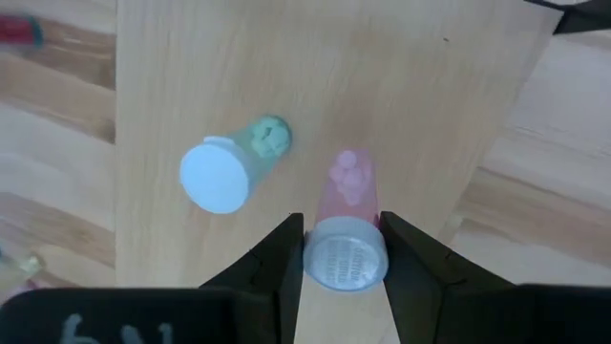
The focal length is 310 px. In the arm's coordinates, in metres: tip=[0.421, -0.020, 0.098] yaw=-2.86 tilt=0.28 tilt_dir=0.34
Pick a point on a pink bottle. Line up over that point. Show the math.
Pink bottle: pixel (348, 204)
Spot straight below the gripper: (337, 225)
Offset right in the image ≈ 0.004 m
Offset up in the image ≈ 0.011 m
Image right, in the arm's axes = (cos(yaw), sin(yaw)) = (cos(-2.86), sin(-2.86)) = (-0.961, -0.278)
Image up, in the arm's axes = (-sin(yaw), cos(yaw)) = (0.278, -0.961)
Move = offset right × image right + offset up × image up = 0.004 × (-0.961, -0.278) + 0.011 × (0.278, -0.961) = (-0.001, -0.012) m
Target = tip + move = (0.421, -0.020) + (-0.001, -0.012) = (0.420, -0.032) m
Length of the move = √((-0.001)² + (-0.012)²) = 0.012 m
Lined up already (within 0.02 m)? 0.012 < 0.02, so yes
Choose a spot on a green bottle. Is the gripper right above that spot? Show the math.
Green bottle: pixel (231, 165)
Spot straight below the gripper: (337, 225)
Offset right in the image ≈ -0.035 m
Offset up in the image ≈ 0.022 m
Image right, in the arm's axes = (cos(yaw), sin(yaw)) = (cos(-2.86), sin(-2.86)) = (-0.961, -0.278)
Image up, in the arm's axes = (-sin(yaw), cos(yaw)) = (0.278, -0.961)
Move = offset right × image right + offset up × image up = -0.035 × (-0.961, -0.278) + 0.022 × (0.278, -0.961) = (0.040, -0.011) m
Target = tip + move = (0.421, -0.020) + (0.040, -0.011) = (0.461, -0.031) m
Length of the move = √(0.040² + (-0.011)²) = 0.041 m
Lined up (within 0.02 m)? 0.041 ≥ 0.02, so no
